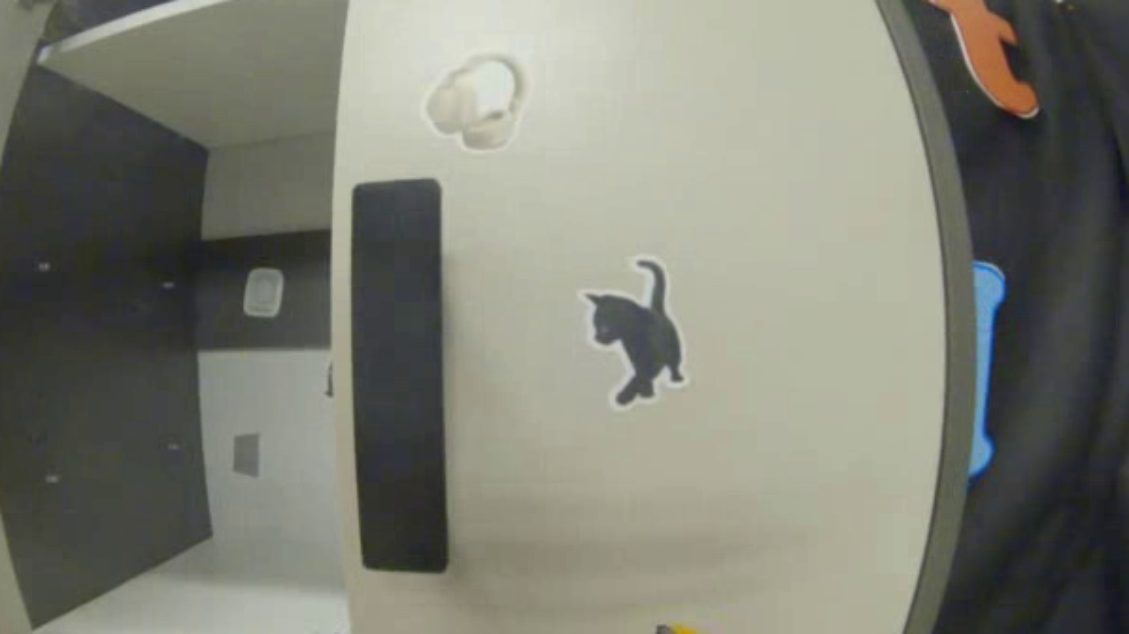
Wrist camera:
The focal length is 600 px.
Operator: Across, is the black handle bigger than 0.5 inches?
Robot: yes
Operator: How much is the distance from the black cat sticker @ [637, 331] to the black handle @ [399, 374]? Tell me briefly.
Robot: They're about 3.4 inches apart.
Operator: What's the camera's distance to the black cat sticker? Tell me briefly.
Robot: Its depth is about 8.3 inches.
